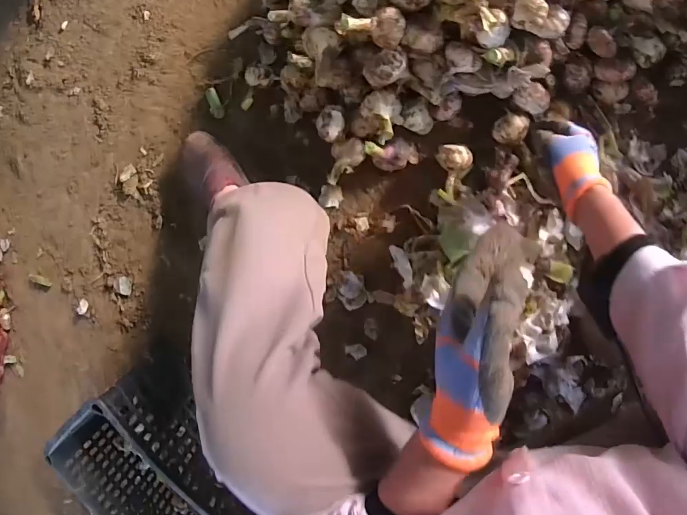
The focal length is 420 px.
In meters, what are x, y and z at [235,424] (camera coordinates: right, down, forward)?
(-0.082, 0.118, 0.282)

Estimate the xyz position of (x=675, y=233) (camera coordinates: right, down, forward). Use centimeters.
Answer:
(51.6, -3.6, 51.4)

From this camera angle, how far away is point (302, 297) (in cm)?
43.1

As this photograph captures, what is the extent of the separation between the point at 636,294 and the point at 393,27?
37.6 cm

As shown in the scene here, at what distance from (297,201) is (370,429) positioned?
0.31 meters

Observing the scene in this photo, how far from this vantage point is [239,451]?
277mm

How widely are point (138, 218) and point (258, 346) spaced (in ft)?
1.64

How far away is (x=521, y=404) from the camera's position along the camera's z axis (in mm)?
643

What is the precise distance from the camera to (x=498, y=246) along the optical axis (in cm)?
27.3

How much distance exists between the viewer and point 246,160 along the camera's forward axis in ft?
2.12

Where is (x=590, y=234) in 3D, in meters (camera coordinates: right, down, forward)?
(0.231, -0.021, 0.349)

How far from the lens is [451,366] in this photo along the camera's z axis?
245mm

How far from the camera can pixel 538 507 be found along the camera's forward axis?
0.579 ft

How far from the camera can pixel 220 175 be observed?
1.905 feet

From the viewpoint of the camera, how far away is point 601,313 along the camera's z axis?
0.35 m
